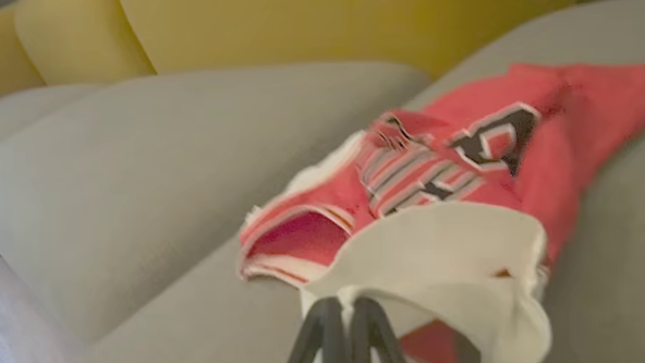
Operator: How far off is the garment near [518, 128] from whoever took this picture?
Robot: 31.6 centimetres.
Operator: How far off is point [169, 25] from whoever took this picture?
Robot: 141.2 centimetres.
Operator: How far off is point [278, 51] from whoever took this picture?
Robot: 111.3 centimetres.
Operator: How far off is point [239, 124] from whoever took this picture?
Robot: 73.3 centimetres.
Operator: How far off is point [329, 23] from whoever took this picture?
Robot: 95.7 centimetres.
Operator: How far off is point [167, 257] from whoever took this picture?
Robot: 55.2 centimetres.
